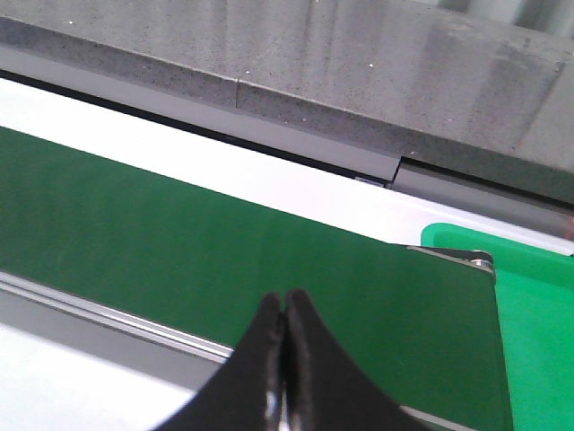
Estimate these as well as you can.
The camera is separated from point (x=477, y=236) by 48.6 centimeters.
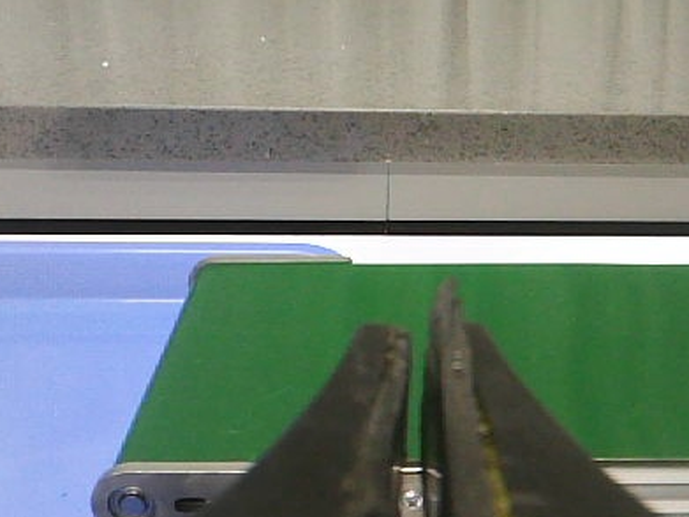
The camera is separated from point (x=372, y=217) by 63.5 centimeters.
